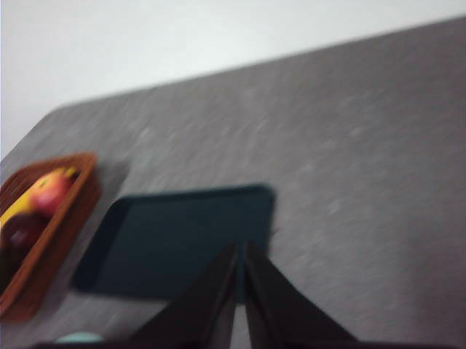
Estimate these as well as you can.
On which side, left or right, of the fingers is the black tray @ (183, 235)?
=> Left
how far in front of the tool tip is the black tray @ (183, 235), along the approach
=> Roughly 267 millimetres
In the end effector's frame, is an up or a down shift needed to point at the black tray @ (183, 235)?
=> Down
